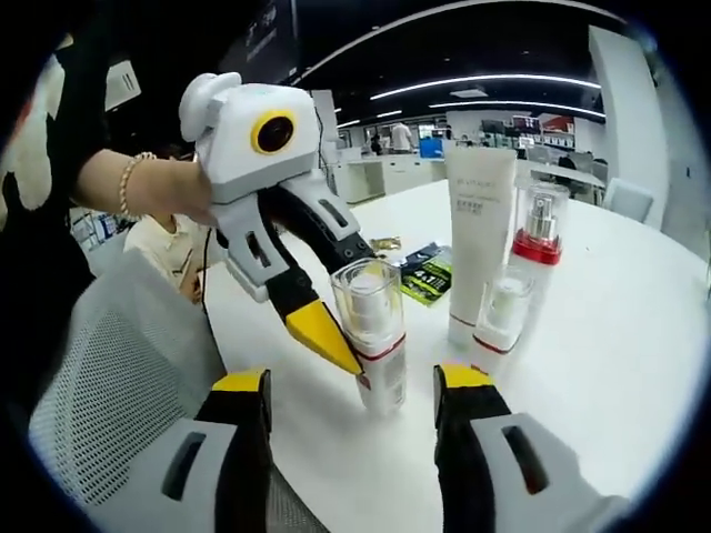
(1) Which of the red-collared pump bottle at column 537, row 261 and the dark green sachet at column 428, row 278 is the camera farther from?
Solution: The dark green sachet.
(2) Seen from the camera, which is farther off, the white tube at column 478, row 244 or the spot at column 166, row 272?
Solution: The spot at column 166, row 272.
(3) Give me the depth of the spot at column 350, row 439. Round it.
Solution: Approximately 15 cm.
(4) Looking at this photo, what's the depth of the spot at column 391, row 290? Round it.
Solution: Approximately 11 cm.
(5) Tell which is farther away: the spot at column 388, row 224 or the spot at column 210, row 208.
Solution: The spot at column 388, row 224.
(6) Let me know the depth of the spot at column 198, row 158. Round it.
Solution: Approximately 11 cm.
